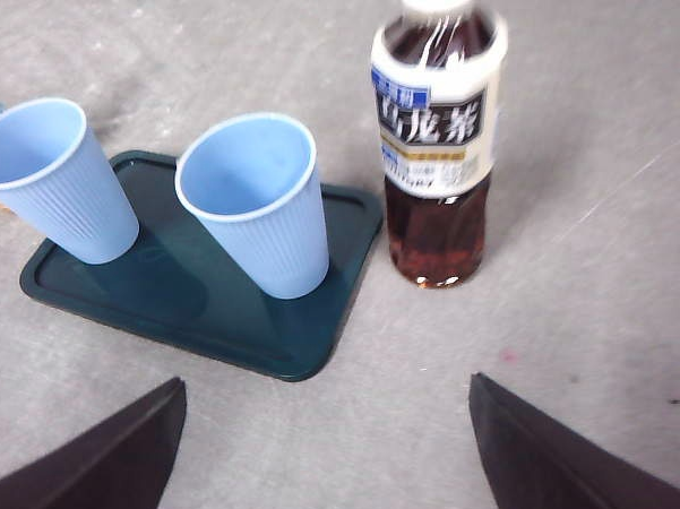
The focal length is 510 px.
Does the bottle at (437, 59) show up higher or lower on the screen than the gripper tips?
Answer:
The bottle at (437, 59) is higher in the camera image.
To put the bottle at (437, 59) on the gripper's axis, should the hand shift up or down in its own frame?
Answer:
The gripper should go up.
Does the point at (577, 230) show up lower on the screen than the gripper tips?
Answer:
No.
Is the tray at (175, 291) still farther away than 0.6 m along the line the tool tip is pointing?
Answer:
No.
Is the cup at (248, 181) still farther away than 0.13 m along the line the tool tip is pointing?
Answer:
Yes.
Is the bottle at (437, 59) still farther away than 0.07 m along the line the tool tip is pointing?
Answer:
Yes.
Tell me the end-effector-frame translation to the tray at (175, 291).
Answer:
Shift 11.4 cm to the left, 8.1 cm down and 24.7 cm forward.
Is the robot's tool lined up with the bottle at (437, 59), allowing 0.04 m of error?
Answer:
No.
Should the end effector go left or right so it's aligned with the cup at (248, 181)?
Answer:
That's left.
